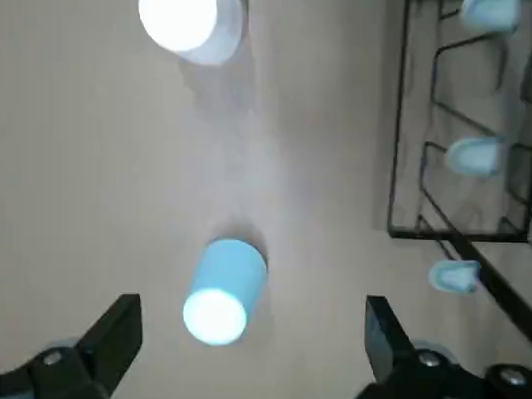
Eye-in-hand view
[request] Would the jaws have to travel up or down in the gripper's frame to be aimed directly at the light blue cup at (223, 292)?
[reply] Down
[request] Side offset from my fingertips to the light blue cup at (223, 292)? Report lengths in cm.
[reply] 3.9 cm left
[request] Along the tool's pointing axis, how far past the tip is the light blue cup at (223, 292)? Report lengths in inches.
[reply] Approximately 6.2 in
